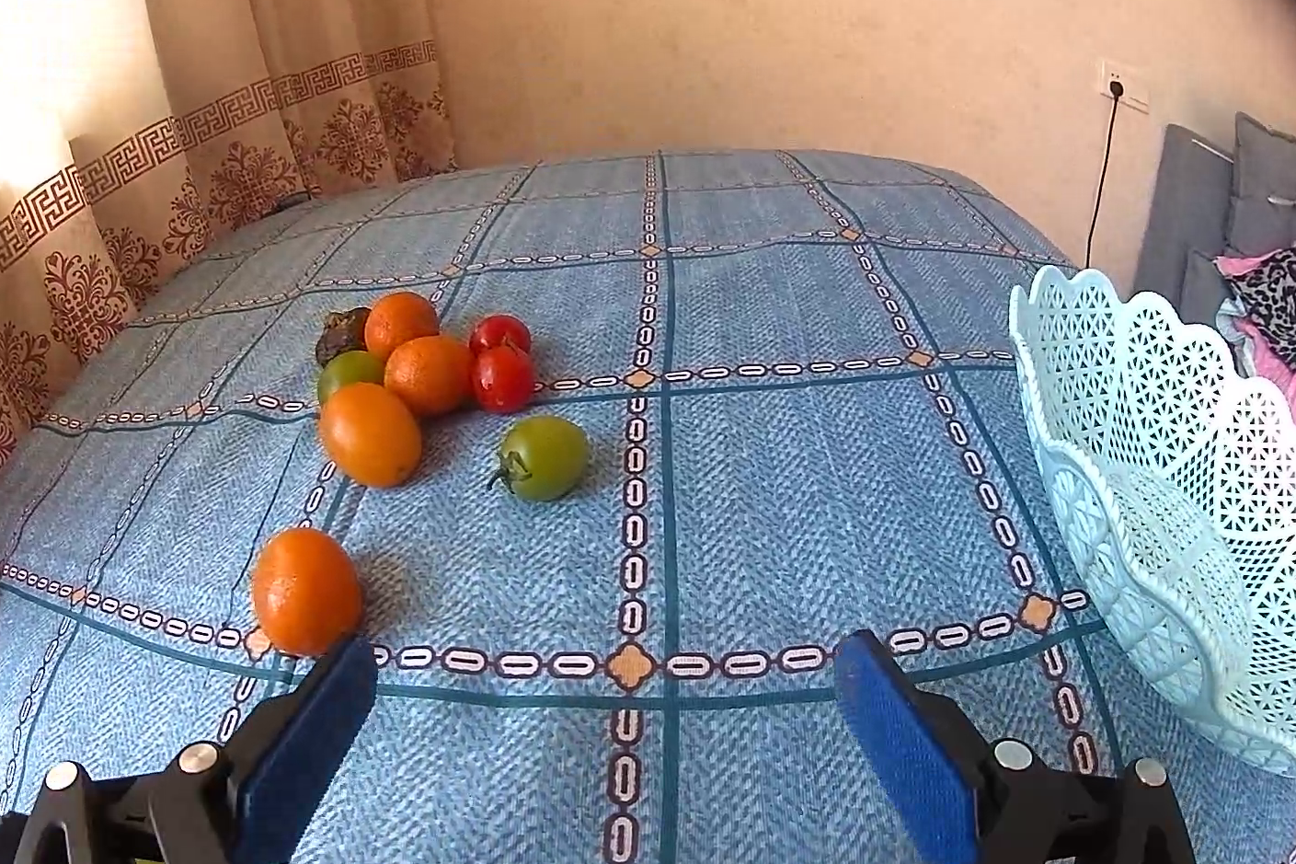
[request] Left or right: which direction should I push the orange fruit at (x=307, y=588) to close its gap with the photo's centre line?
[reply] Right
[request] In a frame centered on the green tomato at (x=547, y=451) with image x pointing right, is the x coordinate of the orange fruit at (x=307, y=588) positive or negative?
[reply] Negative
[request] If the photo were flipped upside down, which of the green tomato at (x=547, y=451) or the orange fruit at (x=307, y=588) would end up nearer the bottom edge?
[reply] The green tomato
